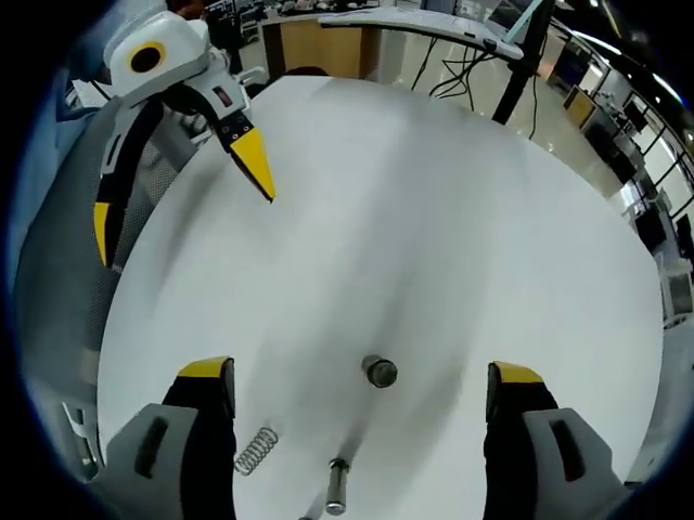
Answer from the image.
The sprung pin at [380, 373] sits 10.1 cm from the camera.
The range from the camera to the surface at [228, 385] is 8.3 cm.
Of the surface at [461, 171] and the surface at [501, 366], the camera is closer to the surface at [501, 366].
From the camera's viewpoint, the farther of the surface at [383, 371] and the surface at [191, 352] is the surface at [191, 352].
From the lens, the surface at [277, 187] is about 20.9 cm away.
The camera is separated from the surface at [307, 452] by 12.7 cm.
